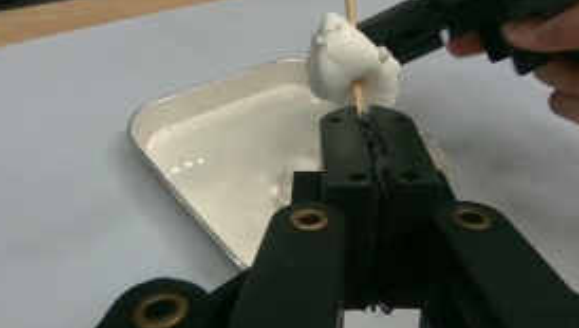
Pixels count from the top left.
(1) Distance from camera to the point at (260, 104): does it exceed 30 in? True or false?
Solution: False
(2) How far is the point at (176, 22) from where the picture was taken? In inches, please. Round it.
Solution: 16 in
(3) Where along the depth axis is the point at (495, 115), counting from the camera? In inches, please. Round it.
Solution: 14 in
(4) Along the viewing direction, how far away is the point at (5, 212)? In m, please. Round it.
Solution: 0.24 m
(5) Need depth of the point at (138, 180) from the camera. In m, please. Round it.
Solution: 0.26 m
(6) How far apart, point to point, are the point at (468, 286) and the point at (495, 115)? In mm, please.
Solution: 322 mm
